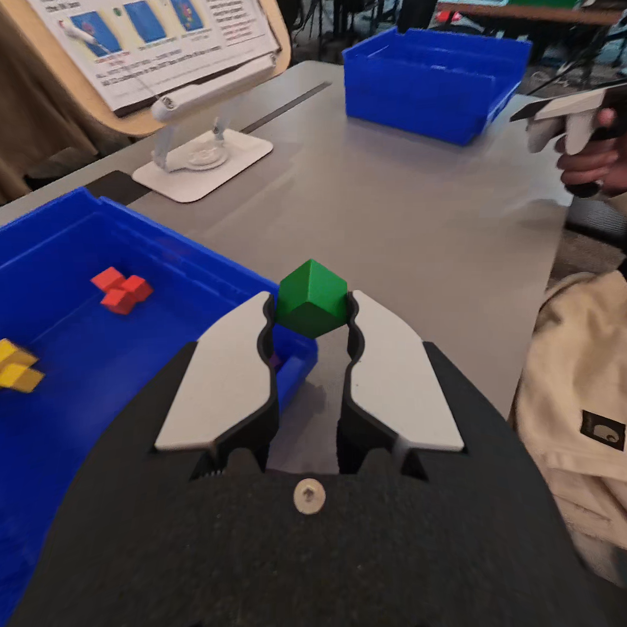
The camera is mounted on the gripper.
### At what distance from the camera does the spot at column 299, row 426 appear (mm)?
232 mm, roughly.

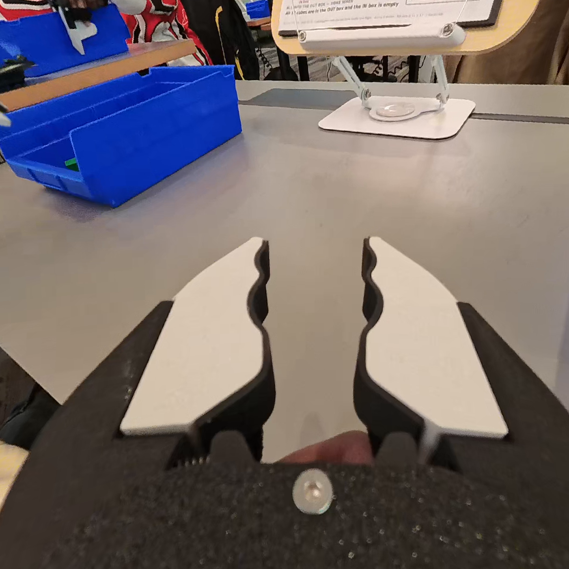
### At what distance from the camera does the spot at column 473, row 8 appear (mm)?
312 mm, roughly.

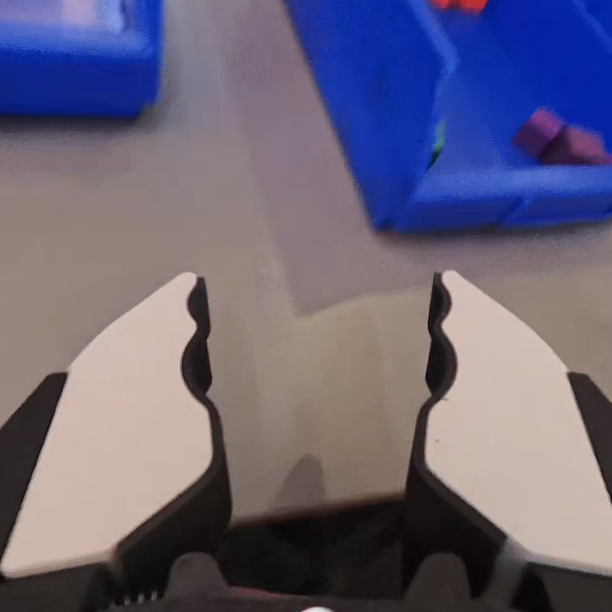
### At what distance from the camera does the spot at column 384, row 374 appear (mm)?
209 mm, roughly.

